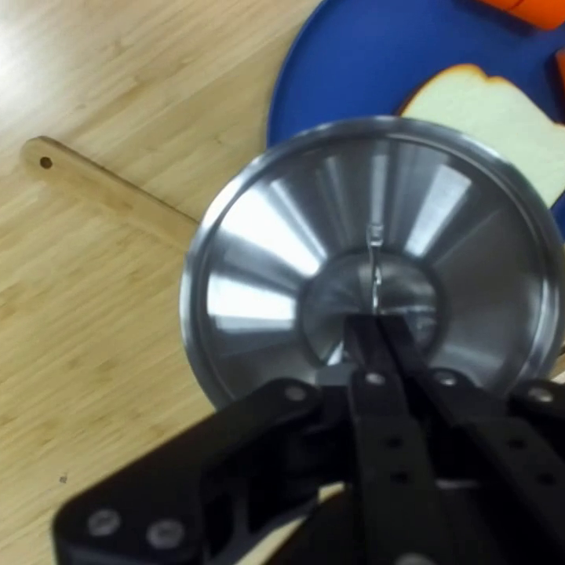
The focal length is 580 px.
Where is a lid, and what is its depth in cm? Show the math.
Position in the image: (380, 201)
Edges: (184, 266), (563, 248)
Apparent size = sqrt((563 - 184)^2 + (266 - 248)^2) = 379 px
Actual size: about 12.1 cm
Depth = focal length * actual size / apparent size = 580 * 12.1 / 379 = 18.5 cm
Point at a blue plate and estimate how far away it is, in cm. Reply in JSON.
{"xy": [373, 48], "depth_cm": 36.5}
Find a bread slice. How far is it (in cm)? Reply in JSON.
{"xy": [467, 100], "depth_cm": 36.9}
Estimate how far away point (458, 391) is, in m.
0.123
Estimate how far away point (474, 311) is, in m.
0.186
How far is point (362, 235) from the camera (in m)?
0.185
